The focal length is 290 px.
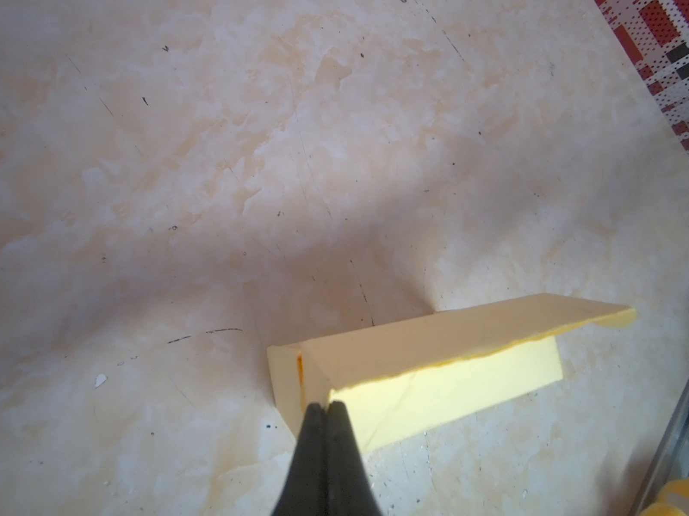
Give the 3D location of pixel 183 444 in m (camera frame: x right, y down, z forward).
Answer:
(-0.104, 0.112, 0.182)

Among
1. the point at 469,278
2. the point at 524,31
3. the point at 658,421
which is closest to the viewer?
the point at 469,278

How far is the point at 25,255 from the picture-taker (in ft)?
0.549

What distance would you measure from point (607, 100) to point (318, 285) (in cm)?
51.3

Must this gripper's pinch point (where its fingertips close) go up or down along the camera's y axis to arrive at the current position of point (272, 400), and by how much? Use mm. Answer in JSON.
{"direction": "down", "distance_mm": 45}

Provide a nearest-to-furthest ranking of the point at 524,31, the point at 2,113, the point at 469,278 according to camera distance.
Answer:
the point at 2,113
the point at 469,278
the point at 524,31

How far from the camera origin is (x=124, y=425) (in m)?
0.172

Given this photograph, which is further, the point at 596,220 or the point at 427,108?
the point at 596,220

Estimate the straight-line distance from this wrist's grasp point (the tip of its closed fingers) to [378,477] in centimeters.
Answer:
17.2

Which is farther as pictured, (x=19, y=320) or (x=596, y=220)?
(x=596, y=220)

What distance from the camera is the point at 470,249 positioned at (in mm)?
300

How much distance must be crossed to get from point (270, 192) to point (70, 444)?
196 millimetres

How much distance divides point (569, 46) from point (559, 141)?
6.47 inches

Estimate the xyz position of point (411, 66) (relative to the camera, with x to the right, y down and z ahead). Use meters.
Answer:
(0.070, -0.193, 0.316)

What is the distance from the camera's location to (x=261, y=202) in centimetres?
22.9

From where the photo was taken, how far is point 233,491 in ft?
0.618

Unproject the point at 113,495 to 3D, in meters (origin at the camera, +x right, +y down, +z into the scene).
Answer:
(-0.137, 0.131, 0.165)

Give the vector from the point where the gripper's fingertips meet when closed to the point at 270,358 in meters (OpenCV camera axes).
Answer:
(-0.045, 0.017, 0.109)

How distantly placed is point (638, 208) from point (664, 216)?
5.8 centimetres

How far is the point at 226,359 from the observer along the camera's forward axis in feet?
0.657

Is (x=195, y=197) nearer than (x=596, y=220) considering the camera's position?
Yes

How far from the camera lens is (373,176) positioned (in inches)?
10.75

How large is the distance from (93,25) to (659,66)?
0.798 meters

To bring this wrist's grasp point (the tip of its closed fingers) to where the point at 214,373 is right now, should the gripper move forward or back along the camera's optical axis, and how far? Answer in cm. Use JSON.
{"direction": "forward", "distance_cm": 10.1}

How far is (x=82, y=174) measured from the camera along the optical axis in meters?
0.186

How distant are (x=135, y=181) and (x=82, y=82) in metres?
0.077

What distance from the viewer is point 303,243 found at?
23.6 cm
